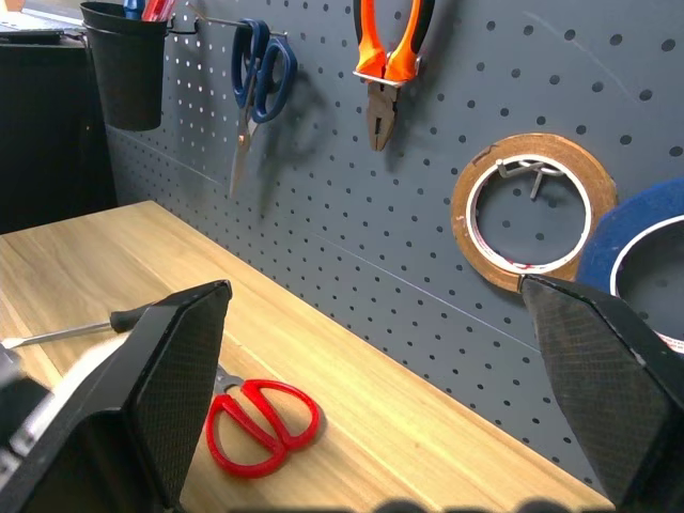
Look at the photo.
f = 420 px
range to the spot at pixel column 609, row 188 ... 24.2 centimeters.
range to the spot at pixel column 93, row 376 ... 6.6 centimeters.
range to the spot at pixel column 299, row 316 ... 46.8 centimeters.
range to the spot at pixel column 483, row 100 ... 27.9 centimeters.
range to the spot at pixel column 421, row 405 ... 37.8 centimeters.
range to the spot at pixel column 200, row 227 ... 61.1 centimeters.
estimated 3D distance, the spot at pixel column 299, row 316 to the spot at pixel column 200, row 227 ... 23.9 centimeters.
